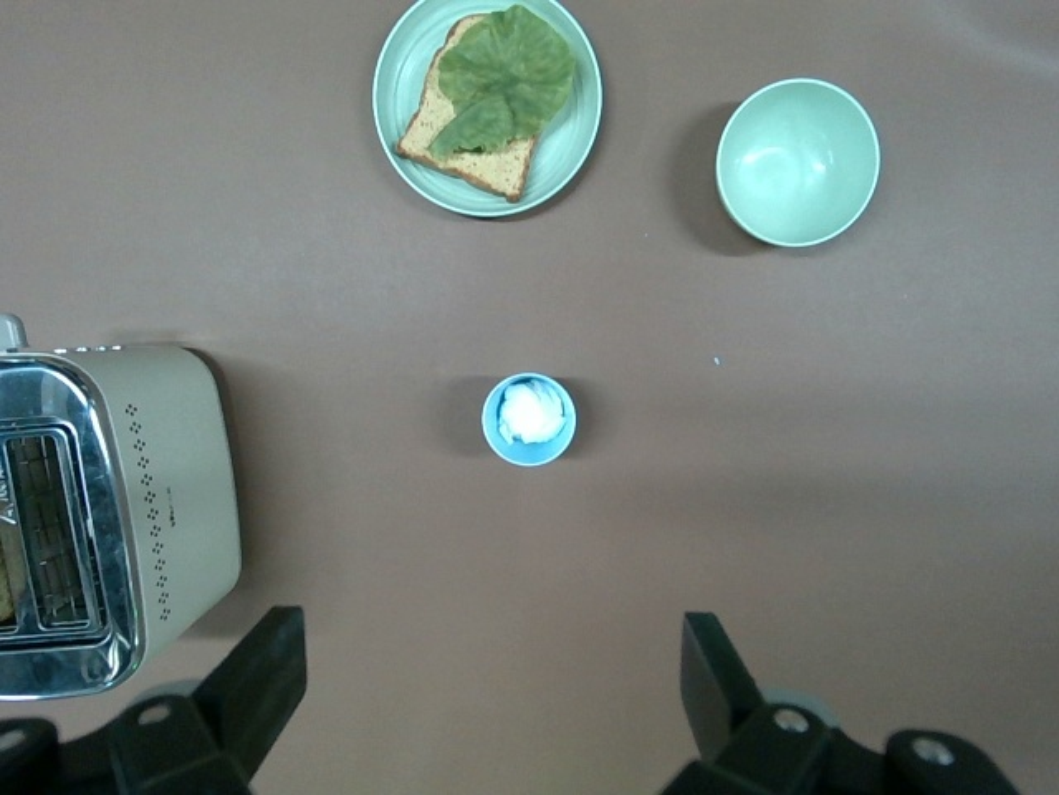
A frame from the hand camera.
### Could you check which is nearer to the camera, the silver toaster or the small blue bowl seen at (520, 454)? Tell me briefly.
The nearer one is the silver toaster.

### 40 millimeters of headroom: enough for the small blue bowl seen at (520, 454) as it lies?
no

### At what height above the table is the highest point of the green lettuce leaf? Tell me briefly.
It reaches 38 millimeters.

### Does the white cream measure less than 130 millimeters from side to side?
yes

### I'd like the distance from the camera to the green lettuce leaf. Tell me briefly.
Estimated at 543 millimeters.

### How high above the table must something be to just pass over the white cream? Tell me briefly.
Its top is 25 millimeters up.

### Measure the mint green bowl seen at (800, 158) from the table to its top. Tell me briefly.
Its top is 41 millimeters up.

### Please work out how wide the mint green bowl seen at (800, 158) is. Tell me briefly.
About 131 millimeters.

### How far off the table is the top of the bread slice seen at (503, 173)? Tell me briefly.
Its top is 27 millimeters up.

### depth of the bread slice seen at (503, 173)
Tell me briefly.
Approximately 557 millimeters.

